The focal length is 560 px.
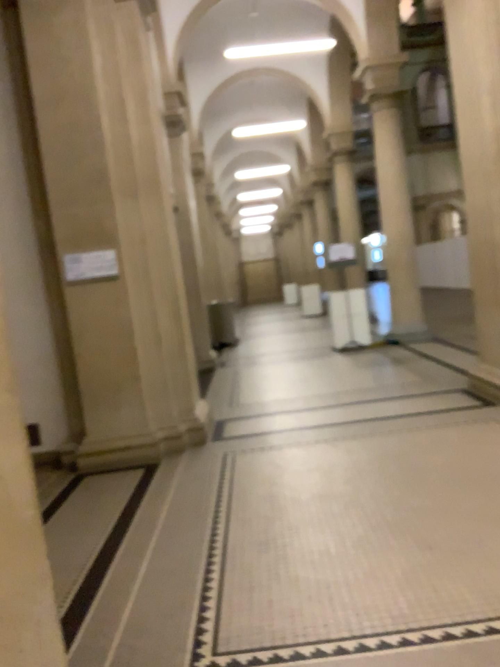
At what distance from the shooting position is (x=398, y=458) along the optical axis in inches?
158

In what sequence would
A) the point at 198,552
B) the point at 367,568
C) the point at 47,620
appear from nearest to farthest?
the point at 47,620 < the point at 367,568 < the point at 198,552

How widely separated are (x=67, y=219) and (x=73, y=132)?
70 centimetres

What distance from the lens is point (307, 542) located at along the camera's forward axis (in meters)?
2.95

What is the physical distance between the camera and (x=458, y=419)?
15.5ft

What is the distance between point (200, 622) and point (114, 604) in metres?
0.47

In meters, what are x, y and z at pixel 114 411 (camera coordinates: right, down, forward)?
(-1.17, 0.69, 4.85)

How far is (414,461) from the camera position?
12.9 feet

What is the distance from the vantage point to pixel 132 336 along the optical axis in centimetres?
481

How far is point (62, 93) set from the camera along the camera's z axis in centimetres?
461

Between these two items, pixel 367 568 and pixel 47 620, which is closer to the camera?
pixel 47 620

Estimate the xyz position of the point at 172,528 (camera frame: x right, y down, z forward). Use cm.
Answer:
(-47, 117, 335)

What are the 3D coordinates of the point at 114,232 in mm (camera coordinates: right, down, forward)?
(-1145, -836, 4742)

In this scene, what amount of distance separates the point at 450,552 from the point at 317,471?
139 cm

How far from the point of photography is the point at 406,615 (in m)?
2.26

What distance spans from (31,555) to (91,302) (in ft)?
11.4

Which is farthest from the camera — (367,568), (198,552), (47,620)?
(198,552)

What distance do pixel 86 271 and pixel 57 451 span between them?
1545mm

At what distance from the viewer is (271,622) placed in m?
2.33

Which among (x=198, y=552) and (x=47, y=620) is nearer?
(x=47, y=620)

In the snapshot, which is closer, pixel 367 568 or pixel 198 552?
pixel 367 568

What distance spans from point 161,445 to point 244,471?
108cm

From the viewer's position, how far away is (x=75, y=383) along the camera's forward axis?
15.9ft
